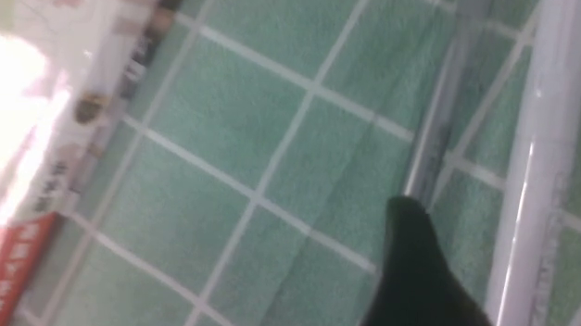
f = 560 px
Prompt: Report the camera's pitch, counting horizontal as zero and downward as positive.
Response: 73 deg.

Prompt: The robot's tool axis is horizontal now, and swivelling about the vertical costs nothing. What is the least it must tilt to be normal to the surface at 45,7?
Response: 86 deg.

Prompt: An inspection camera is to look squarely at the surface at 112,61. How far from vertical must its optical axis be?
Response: 68 deg.

